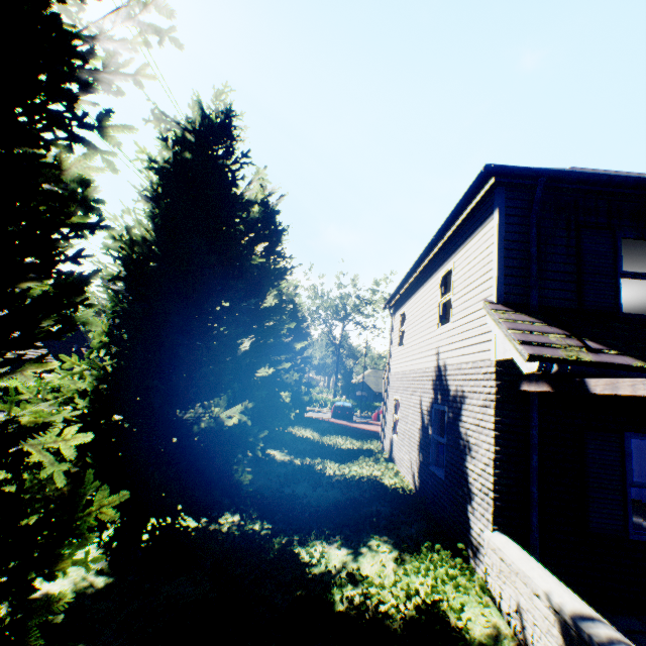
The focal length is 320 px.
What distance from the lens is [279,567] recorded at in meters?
6.10

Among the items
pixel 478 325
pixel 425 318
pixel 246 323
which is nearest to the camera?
pixel 478 325

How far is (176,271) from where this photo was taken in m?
6.88

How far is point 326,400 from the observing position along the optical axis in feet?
167

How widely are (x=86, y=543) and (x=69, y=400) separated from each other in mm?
4901

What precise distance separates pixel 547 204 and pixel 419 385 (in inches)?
227

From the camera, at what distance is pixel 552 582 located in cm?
373

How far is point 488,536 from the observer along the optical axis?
4965 mm

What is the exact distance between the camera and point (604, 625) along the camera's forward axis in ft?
10.1

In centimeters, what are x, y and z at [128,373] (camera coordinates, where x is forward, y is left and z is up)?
(664, 399, -105)

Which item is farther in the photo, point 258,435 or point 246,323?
point 246,323

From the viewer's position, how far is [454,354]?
7.30 meters

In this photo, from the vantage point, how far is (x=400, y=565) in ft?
18.1

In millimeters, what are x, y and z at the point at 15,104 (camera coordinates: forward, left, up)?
(2699, 2568, 1826)

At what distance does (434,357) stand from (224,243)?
244 inches

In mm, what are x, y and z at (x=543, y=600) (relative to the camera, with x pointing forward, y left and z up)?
(3705, -2530, -3178)

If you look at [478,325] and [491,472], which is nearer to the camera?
[491,472]

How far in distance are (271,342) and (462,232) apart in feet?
29.6

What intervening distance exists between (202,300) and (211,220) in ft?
6.56

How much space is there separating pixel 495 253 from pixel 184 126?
7418 millimetres

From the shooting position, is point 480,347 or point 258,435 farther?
point 258,435

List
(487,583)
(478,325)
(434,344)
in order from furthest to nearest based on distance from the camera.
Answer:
1. (434,344)
2. (478,325)
3. (487,583)

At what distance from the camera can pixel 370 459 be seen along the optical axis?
1149 cm
